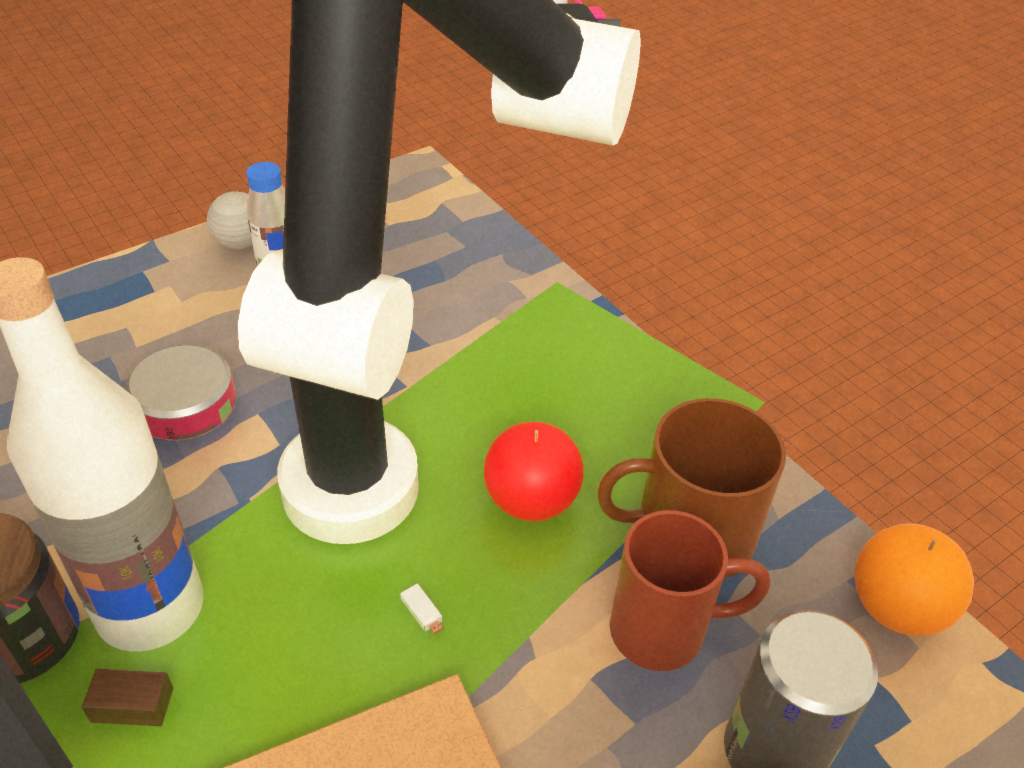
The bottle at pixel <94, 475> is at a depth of 560 mm.
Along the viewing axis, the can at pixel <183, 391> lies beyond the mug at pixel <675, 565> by 108 mm.
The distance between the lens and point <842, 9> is 3302 mm.
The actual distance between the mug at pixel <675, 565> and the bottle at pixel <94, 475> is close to 387 mm.
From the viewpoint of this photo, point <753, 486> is 760 mm away.
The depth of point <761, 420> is 721 mm.
